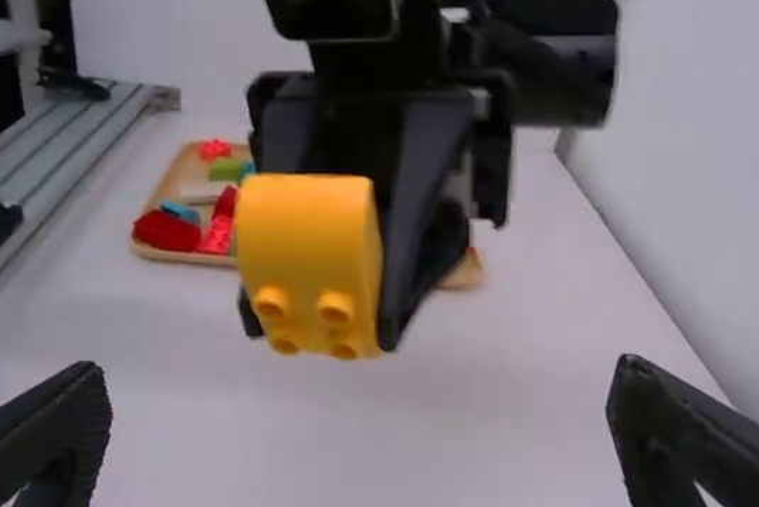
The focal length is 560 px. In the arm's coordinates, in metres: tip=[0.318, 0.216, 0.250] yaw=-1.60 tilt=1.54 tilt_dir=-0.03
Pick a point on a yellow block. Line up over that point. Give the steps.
Yellow block: pixel (309, 246)
Where the gripper would land: below the picture
Gap right in the picture ≈ -0.011 m
Gap up in the picture ≈ 0.039 m
Picture right, in the arm's axes = (cos(yaw), sin(yaw)) = (cos(-1.60), sin(-1.60)) = (-0.029, -1.000)
Picture up, in the arm's axes = (-sin(yaw), cos(yaw)) = (1.000, -0.029)
Move = gap right · picture right + gap up · picture up = -0.011 · (-0.029, -1.000) + 0.039 · (1.000, -0.029) = (0.039, 0.010) m
Target = tip + move = (0.318, 0.216) + (0.039, 0.010) = (0.357, 0.226) m
Distance to move = √(0.039² + 0.010²) = 0.040 m
Lined up already (within 0.02 m)? 0.040 ≥ 0.02, so no
